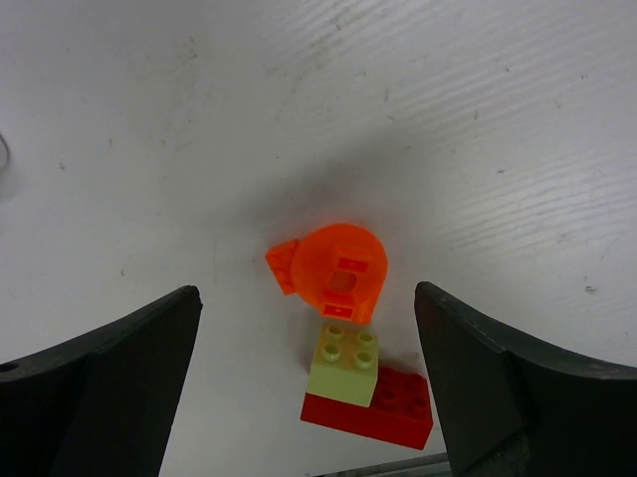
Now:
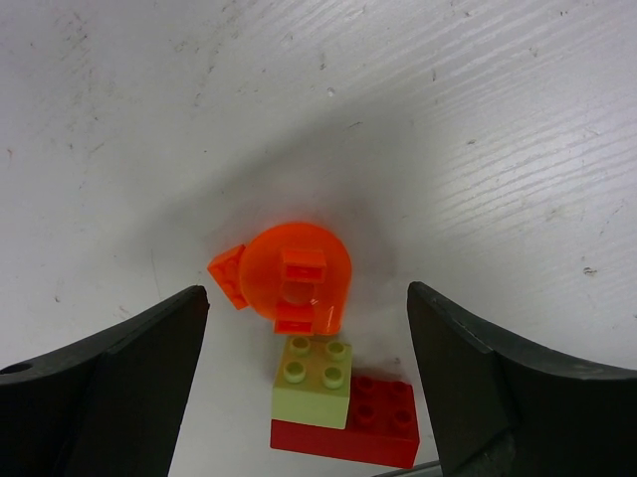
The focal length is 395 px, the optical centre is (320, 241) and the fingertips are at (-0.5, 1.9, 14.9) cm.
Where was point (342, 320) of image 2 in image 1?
[374, 313]
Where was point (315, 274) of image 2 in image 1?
[361, 268]
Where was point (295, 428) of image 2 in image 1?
[324, 403]
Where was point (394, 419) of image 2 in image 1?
[412, 403]
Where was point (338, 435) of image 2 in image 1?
[363, 413]
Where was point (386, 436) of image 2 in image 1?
[405, 417]
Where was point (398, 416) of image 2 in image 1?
[415, 401]
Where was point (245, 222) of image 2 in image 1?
[301, 219]
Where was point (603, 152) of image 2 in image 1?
[608, 190]
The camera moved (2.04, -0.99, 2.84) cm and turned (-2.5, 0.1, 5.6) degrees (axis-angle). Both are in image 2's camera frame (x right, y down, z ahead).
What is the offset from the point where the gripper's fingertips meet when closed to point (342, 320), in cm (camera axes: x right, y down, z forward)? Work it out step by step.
Match in image 1: (374, 313)
Lens distortion: small
Corrected for the turn = (374, 313) rotated by (2.5, -0.1, -5.6) degrees = (379, 290)
Disparity in x = 379 - 342 = 37 px
Pixels from centre = 379 - 320 = 59 px
Depth = (focal length × move right - pixels from centre × move ahead) / disparity = (395 × 2.04 - 59 × 2.84) / 37 = (805.8 - 167.56) / 37 = 638.24 / 37 = 17.2 cm
Right of the camera = (x - centre x) × depth / focal length = (342 - 320) × 17.2 / 395 = 1.0 cm
Down from the camera = (y - centre y) × depth / focal length = (320 - 241) × 17.2 / 395 = 3.4 cm
From the fingertips = (right, down, depth) - fingertips = (1.0, 3.4, 17.2) - (-0.5, 1.9, 14.9) = (1.5, 1.5, 2.3) cm
Between the fingers? no
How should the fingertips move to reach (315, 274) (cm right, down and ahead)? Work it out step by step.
Match in image 1: (361, 268)
Lens distortion: small
Corrected for the turn = (361, 268) rotated by (2.5, -0.1, -5.6) degrees = (362, 247)
Disparity in x = 362 - 315 = 47 px
Pixels from centre = 362 - 320 = 42 px
Depth = (focal length × move right - pixels from centre × move ahead) / disparity = (395 × 2.04 - 42 × 2.84) / 47 = (805.8 - 119.28) / 47 = 686.52 / 47 = 14.6 cm
Right of the camera = (x - centre x) × depth / focal length = (315 - 320) × 14.6 / 395 = -0.2 cm
Down from the camera = (y - centre y) × depth / focal length = (274 - 241) × 14.6 / 395 = 1.2 cm
From the fingertips = (right, down, depth) - fingertips = (-0.2, 1.2, 14.6) - (-0.5, 1.9, 14.9) = (0.3, -0.7, -0.3) cm
Between the fingers? yes
